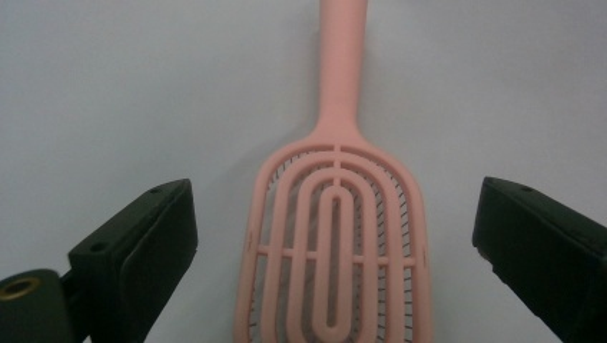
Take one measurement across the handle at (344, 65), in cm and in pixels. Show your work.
Actual size ≈ 2.1 cm
Opposite edges: (322, 65), (360, 66)
Size in pixels = √((360 - 322)² + (66 - 65)²) = 38 px
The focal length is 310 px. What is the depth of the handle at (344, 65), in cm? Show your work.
Depth = focal length × actual size / size in pixels = 310 × 2.1 / 38 = 17.1 cm
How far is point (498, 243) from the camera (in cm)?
8.4
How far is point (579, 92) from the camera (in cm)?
21.4
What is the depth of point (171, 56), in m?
0.20
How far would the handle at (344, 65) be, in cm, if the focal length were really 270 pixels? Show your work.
Depth = focal length × actual size / size in pixels = 270 × 2.1 / 38 = 14.9 cm
